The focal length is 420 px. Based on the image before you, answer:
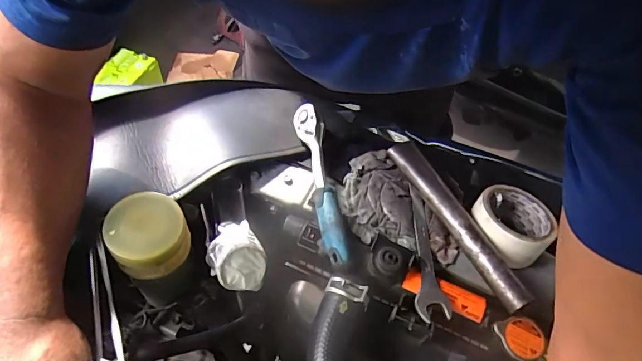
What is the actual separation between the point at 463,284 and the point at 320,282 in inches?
6.52

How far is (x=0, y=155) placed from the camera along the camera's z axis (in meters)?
0.35

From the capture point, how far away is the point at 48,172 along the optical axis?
0.38m

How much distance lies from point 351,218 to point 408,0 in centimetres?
29.4

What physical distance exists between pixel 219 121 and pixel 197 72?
159.9 centimetres

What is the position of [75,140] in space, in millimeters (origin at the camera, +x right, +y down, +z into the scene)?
(-234, -38, 402)

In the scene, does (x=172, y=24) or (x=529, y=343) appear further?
(x=172, y=24)

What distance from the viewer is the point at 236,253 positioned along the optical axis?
1.481 feet

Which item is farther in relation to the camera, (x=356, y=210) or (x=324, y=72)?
(x=356, y=210)

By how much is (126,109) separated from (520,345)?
1.755 ft

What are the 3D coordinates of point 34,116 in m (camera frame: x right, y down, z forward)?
(-0.246, -0.055, 0.361)

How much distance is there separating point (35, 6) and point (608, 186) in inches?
15.06

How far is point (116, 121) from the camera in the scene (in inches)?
20.82

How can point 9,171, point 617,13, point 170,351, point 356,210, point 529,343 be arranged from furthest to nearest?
point 356,210 > point 170,351 > point 529,343 > point 9,171 > point 617,13

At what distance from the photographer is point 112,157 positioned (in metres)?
0.51

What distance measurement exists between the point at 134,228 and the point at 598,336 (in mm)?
377

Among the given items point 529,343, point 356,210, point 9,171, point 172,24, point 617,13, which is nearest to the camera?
point 617,13

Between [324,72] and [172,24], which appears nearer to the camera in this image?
[324,72]

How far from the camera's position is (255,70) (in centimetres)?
70.6

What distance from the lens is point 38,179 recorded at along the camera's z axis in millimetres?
370

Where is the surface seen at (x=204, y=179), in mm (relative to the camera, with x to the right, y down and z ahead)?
(-142, -1, 515)

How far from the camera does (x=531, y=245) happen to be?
1.563 ft

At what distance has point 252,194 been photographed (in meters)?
0.53
